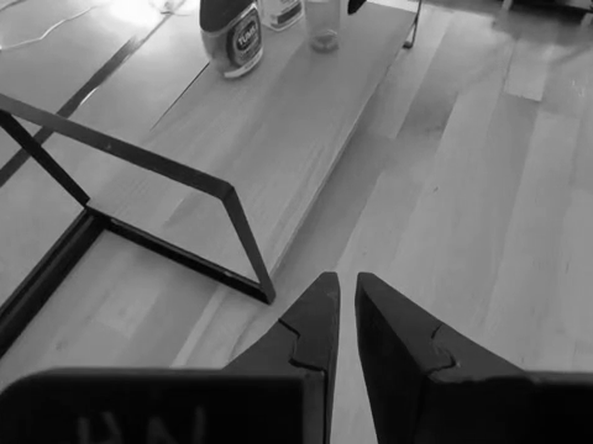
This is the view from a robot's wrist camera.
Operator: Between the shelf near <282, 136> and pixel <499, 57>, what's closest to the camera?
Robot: The shelf near <282, 136> is nearer the lens.
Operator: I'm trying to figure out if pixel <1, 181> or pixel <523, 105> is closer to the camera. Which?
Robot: Pixel <523, 105> sits closer.
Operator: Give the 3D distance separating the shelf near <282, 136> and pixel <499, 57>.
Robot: I'd say 34.0 centimetres.
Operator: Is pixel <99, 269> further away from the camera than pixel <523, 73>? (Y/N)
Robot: N.
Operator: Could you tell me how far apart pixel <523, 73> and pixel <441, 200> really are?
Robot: The distance is about 24.4 centimetres.
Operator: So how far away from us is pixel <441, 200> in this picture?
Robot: Roughly 42.2 centimetres.
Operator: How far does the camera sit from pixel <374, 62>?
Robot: Pixel <374, 62> sits about 47.4 centimetres away.
